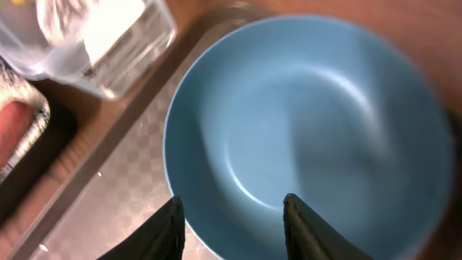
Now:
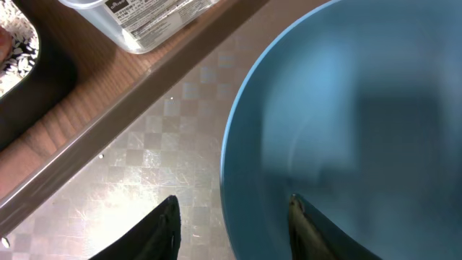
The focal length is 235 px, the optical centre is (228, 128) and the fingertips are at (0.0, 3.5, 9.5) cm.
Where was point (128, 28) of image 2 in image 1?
[102, 86]
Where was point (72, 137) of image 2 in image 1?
[79, 163]
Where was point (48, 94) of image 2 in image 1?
[59, 139]
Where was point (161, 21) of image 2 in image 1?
[123, 76]
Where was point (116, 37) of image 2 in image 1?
[98, 93]
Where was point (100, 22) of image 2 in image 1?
[85, 87]
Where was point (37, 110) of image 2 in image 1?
[53, 152]
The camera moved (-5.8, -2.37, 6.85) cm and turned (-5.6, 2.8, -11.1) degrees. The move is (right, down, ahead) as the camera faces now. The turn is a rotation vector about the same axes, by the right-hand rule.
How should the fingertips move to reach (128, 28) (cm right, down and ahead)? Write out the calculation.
Match in image 1: (102, 86)
Lens distortion: small
Corrected for the turn = (102, 86) rotated by (5.6, -2.8, 11.1) degrees = (96, 34)
Parallax in x = 96 - 128 = -32 px
Pixels from centre = 96 - 228 = -132 px
Depth = (focal length × move right - pixels from centre × move ahead) / parallax = (235 × (-5.8) - (-132) × 6.85) / (-32) = (-1363 - (-904.2)) / (-32) = -458.8 / (-32) = 14.3 cm
Right of the camera ≈ -6.2 cm
Down from the camera ≈ -6.1 cm
Offset = (right, down, depth) - fingertips = (-6.2, -6.1, 14.3) - (0.0, 3.5, 9.5) = (-6.2, -9.6, 4.8) cm
If I closed now, would that point be between the fingertips? no
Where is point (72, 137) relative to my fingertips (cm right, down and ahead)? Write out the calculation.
Match in image 1: (79, 163)
Lens distortion: small
Corrected for the turn = (79, 163) rotated by (5.6, -2.8, 11.1) degrees = (61, 109)
Parallax in y = 109 - 137 = -28 px
Pixels from centre = 109 - 128 = -19 px
Depth = (focal length × move down - pixels from centre × move ahead) / parallax = (235 × (-2.37) - (-19) × 6.85) / (-28) = (-556.95 - (-130.15)) / (-28) = -426.8 / (-28) = 15.2 cm
Right of the camera = (x - centre x) × depth / focal length = (72 - 228) × 15.2 / 235 = -10.1 cm
Down from the camera = (y - centre y) × depth / focal length = (137 - 128) × 15.2 / 235 = 0.6 cm
Offset = (right, down, depth) - fingertips = (-10.1, 0.6, 15.2) - (0.0, 3.5, 9.5) = (-10.1, -2.9, 5.7) cm
If I closed now, would that point be between the fingertips? no
